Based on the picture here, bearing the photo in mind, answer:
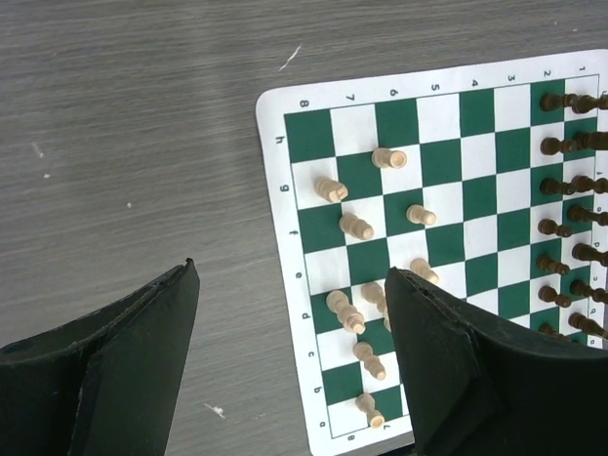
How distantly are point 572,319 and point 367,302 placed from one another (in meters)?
0.233

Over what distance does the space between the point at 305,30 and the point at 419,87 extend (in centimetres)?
10.0

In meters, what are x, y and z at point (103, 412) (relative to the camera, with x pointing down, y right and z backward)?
(0.036, -0.039, -0.074)

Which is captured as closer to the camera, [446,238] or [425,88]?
[425,88]

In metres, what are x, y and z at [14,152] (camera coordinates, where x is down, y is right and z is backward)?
(-0.050, -0.194, -0.252)

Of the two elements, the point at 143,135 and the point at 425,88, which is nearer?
the point at 143,135

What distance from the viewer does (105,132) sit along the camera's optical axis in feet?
0.862

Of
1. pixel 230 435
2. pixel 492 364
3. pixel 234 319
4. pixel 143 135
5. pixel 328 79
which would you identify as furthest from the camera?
pixel 230 435

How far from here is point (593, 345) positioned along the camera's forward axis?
0.417 metres

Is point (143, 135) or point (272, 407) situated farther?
point (272, 407)

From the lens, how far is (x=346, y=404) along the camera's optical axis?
0.355 metres

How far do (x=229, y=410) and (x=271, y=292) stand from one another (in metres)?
0.112

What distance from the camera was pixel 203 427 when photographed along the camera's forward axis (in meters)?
0.327

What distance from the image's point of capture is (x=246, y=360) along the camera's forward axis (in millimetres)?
324

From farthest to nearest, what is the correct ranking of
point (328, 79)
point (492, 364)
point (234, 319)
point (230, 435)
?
point (230, 435), point (234, 319), point (328, 79), point (492, 364)

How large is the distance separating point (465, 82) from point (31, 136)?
32.7 centimetres

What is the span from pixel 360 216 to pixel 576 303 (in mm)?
266

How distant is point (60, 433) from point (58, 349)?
1.4 cm

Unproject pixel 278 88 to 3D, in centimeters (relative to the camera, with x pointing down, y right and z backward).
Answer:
(-10.4, -1.9, -28.4)

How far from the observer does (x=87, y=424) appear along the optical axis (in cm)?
6.9

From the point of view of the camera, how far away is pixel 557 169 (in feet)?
1.171

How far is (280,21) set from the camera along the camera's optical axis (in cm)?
27.5

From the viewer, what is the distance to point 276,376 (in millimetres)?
333
